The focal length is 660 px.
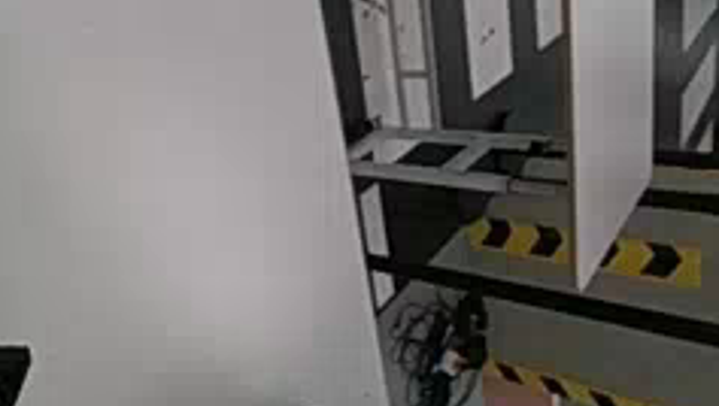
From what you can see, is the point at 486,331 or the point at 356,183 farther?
the point at 486,331

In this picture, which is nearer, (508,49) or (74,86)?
(74,86)

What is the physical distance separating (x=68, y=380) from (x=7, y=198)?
118 millimetres

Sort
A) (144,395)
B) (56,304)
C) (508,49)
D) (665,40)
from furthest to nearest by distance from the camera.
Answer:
(665,40)
(508,49)
(144,395)
(56,304)

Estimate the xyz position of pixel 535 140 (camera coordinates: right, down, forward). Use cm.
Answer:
(43.0, -15.8, 169.5)

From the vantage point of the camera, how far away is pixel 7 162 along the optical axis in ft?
1.063

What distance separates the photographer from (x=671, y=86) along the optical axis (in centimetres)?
578.7

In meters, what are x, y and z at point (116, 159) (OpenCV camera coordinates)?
(-0.147, -0.026, 0.382)

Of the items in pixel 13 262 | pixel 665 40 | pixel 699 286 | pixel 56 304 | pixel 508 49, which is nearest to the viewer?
pixel 13 262

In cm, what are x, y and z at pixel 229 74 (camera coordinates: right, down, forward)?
(-9.2, -9.1, 45.0)

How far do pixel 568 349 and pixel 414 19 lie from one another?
1.405 metres

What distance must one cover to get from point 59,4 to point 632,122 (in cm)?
137.1

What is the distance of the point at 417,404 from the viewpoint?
2.503 meters

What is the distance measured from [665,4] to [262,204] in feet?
18.195

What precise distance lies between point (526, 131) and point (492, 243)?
671mm

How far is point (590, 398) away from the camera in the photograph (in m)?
2.684

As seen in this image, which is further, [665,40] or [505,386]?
[665,40]

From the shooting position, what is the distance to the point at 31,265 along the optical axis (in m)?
0.344

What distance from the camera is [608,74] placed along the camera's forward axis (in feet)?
4.246

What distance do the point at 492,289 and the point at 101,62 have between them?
4.986 feet

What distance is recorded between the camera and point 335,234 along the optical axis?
1.922 ft

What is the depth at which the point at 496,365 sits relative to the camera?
2.881 metres

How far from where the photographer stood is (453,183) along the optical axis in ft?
5.128
